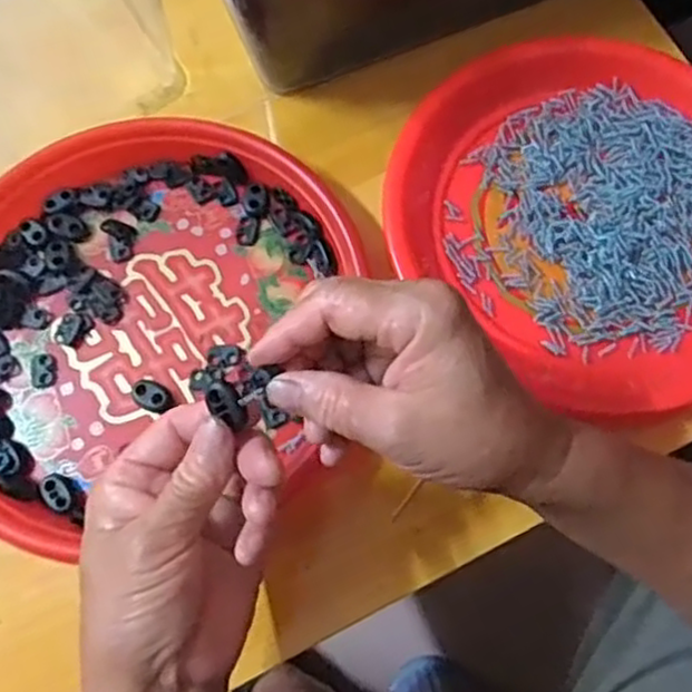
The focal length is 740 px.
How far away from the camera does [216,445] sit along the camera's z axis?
296 mm

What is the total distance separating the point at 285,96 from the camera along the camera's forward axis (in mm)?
479

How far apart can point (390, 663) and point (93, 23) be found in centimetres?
69.4

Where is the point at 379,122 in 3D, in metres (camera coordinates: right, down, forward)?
(0.022, -0.145, 0.472)

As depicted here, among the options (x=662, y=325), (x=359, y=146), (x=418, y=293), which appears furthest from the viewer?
(x=359, y=146)

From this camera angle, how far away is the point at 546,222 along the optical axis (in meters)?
0.42

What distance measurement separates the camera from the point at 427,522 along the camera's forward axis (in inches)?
15.48

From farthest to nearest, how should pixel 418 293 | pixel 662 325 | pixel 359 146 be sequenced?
1. pixel 359 146
2. pixel 662 325
3. pixel 418 293

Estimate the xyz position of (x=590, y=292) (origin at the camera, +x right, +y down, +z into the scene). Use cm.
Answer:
(13.7, -3.0, 40.8)

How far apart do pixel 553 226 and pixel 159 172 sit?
23.6 centimetres

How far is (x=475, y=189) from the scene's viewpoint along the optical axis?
1.423 feet

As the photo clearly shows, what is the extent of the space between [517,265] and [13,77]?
13.54 inches

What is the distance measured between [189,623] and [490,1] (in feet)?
1.30

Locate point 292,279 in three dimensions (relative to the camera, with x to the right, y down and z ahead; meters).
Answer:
(-0.030, -0.038, 0.424)

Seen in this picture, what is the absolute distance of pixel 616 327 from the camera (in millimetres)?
405

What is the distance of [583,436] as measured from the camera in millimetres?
297

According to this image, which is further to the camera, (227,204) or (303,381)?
(227,204)

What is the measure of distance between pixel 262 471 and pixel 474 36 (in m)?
0.34

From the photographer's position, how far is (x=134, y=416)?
40.9cm

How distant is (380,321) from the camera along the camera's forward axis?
271mm

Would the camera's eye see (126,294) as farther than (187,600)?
Yes

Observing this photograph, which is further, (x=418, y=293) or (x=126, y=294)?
(x=126, y=294)

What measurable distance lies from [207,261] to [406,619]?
1.876 feet
